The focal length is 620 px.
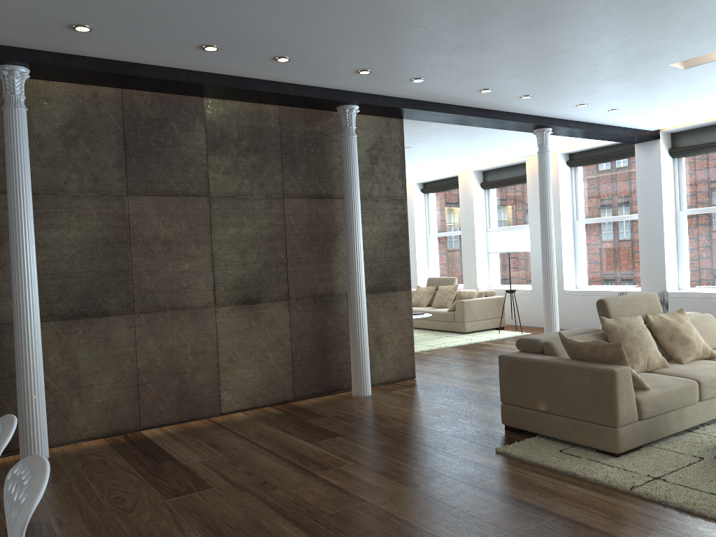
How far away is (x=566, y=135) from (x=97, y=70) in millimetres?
5995

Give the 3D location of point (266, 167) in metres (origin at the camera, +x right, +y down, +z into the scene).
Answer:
(-0.88, -0.97, 5.96)

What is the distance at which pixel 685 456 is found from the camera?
3.93m

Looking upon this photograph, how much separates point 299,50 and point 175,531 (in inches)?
136

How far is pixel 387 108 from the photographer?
250 inches

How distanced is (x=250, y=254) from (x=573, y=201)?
6798 millimetres

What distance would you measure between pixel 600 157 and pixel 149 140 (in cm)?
743

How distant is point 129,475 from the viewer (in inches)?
163

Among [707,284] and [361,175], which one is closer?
[361,175]

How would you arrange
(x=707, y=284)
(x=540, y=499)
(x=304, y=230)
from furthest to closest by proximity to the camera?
(x=707, y=284) > (x=304, y=230) > (x=540, y=499)

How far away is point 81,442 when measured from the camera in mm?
5000

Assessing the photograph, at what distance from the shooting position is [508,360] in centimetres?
466

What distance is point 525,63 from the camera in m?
5.41

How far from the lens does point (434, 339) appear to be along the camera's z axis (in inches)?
393

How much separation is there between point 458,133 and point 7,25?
18.6ft

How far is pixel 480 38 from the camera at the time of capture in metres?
4.70

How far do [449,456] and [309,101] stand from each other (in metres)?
3.52

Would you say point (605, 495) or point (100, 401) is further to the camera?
point (100, 401)

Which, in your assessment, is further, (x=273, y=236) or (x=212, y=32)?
(x=273, y=236)

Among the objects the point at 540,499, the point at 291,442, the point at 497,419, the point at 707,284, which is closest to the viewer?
the point at 540,499

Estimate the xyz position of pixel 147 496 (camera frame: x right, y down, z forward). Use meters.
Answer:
(-1.27, 1.38, 3.74)

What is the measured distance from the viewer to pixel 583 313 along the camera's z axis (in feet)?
33.5

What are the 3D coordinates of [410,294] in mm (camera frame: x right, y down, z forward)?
(589, 285, 6922)
